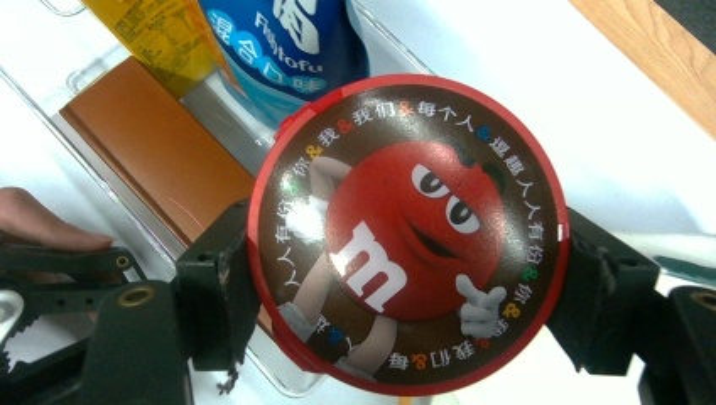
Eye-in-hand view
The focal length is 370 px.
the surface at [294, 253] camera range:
80 mm
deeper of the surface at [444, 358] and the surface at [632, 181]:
the surface at [632, 181]
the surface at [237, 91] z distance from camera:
223 mm
